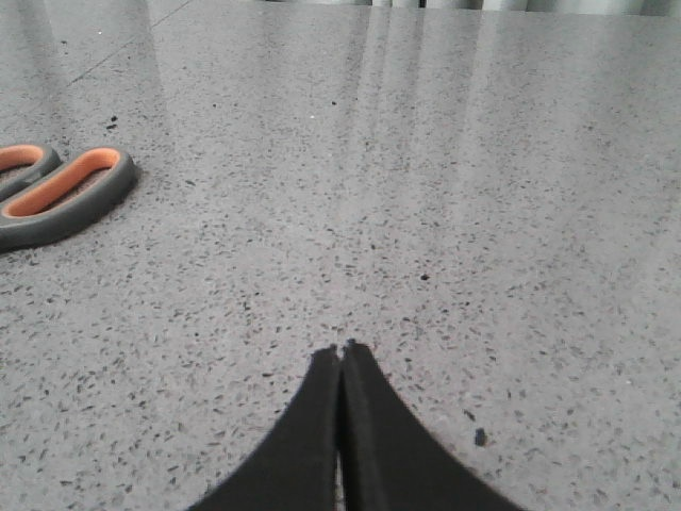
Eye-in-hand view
From the hand camera's perspective, the scissors near (50, 197) is offset from the gripper centerline by 0.7 centimetres up.
Along the tool axis, the scissors near (50, 197) sits beyond the tool tip by 13.5 centimetres.
In the photo, the scissors near (50, 197) is found to the left of the gripper.
